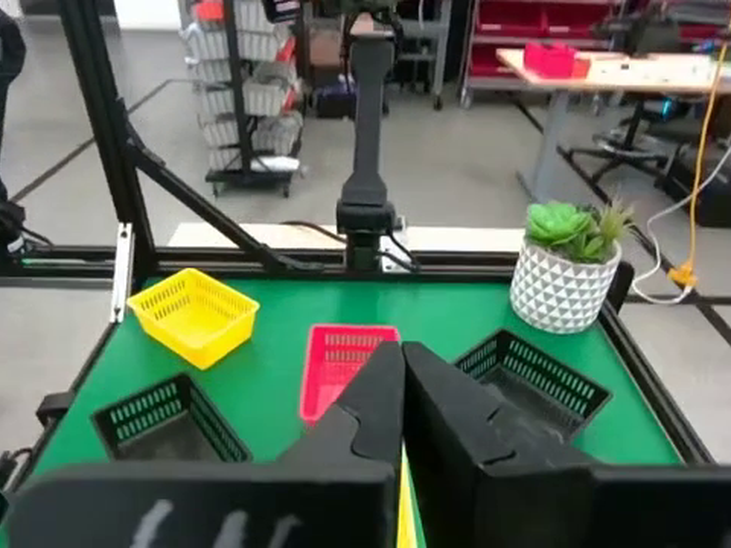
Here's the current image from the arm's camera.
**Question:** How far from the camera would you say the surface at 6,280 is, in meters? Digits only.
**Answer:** 2.04

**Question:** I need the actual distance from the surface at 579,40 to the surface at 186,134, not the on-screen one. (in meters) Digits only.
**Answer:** 2.79

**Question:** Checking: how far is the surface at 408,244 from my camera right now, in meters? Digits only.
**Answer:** 0.87

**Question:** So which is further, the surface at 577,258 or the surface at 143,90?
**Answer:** surface at 143,90

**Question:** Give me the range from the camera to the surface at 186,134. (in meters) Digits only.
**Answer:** 3.34

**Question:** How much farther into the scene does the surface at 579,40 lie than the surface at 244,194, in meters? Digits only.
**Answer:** 0.70

